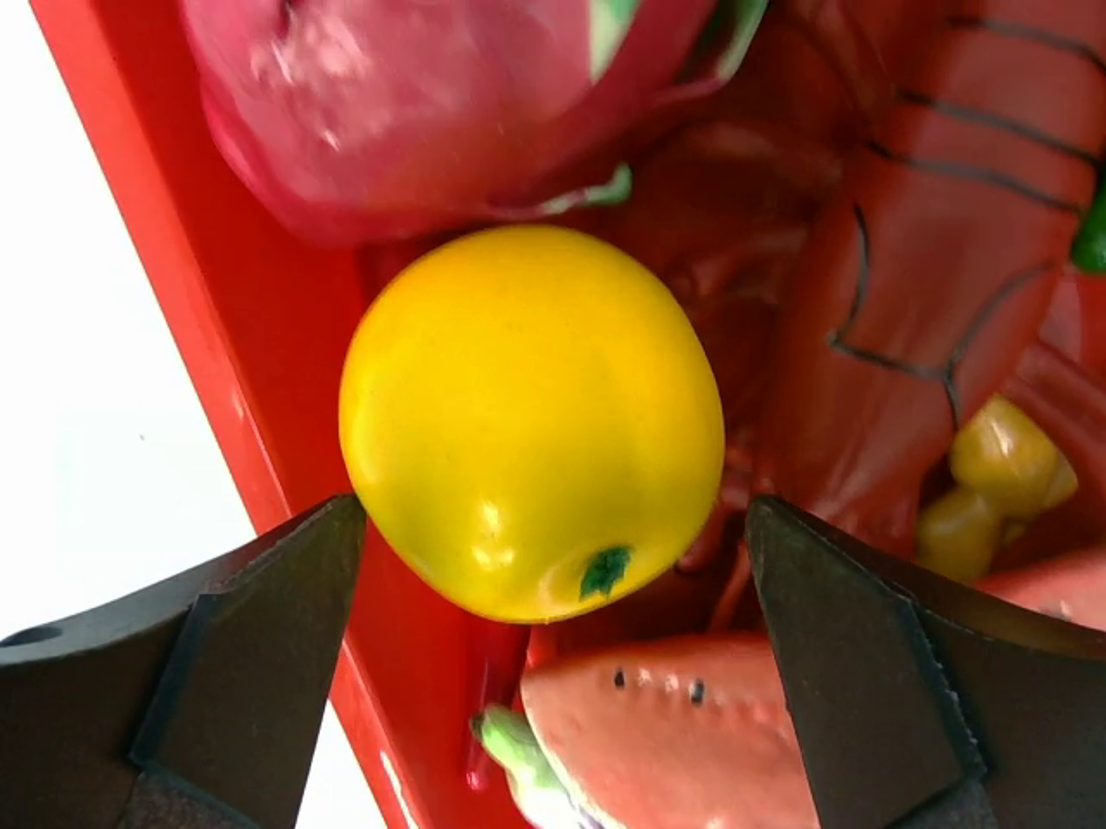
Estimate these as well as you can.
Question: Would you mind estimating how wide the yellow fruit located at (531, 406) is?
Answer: 7.3 centimeters

